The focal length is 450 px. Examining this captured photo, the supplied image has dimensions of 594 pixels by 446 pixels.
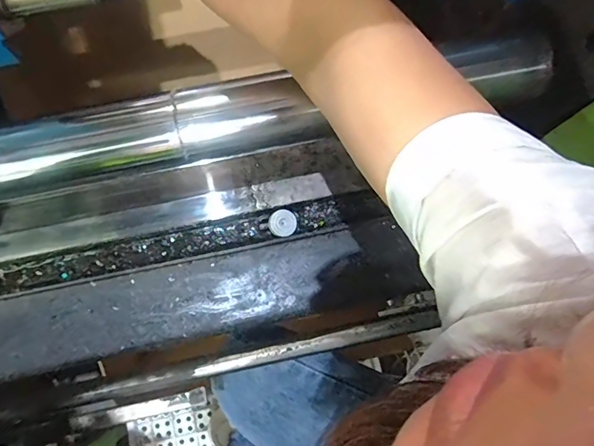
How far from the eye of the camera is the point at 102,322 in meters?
0.479

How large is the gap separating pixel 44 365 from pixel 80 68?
0.526 m

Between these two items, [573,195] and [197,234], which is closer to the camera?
[573,195]

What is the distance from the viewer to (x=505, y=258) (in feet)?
0.644

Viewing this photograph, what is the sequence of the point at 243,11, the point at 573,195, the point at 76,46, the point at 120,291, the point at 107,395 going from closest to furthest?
the point at 573,195 → the point at 243,11 → the point at 107,395 → the point at 120,291 → the point at 76,46

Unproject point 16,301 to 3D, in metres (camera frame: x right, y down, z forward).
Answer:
(-0.305, 0.086, 0.476)

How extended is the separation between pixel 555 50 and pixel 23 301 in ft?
1.886

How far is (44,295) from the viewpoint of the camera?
479 millimetres

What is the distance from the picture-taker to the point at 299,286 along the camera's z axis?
495 mm

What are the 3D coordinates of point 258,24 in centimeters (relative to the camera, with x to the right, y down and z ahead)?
(-2.6, -13.4, 30.3)

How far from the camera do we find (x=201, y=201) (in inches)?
19.39

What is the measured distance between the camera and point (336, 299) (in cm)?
49.5

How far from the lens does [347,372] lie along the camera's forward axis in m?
0.512

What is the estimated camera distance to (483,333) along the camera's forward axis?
20.2 cm

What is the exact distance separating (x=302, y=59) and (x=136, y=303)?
0.319 metres

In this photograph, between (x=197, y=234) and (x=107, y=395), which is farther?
(x=197, y=234)

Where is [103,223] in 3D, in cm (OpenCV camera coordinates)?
(-21.4, 0.1, 48.8)

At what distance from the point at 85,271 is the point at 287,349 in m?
0.249

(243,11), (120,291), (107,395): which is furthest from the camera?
(120,291)

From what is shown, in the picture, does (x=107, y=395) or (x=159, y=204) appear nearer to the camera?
(x=107, y=395)

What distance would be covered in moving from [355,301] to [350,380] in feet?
0.302

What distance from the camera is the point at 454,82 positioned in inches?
10.67

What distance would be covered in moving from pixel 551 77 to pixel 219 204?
0.340 meters
